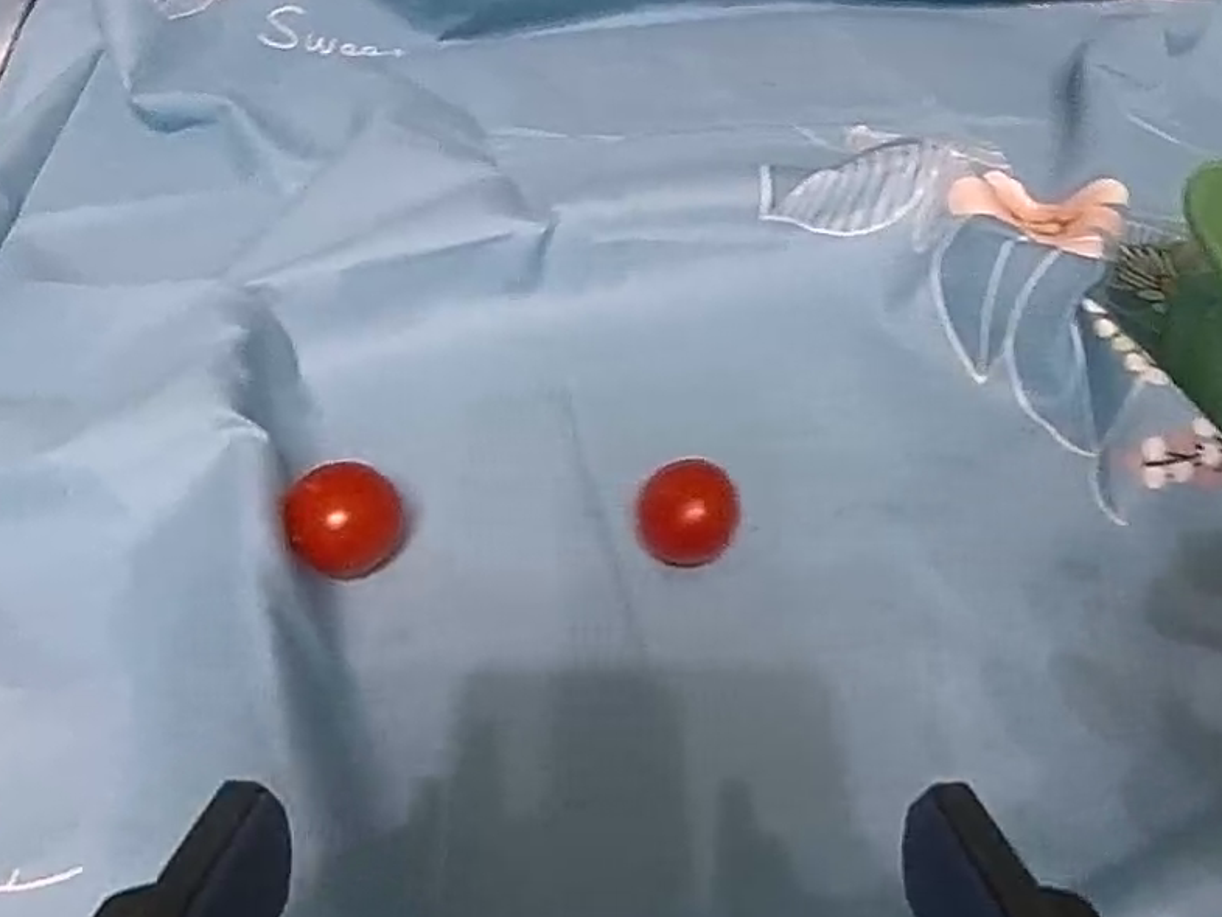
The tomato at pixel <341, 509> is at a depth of 24 cm.
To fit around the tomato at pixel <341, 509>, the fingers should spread 3 cm.
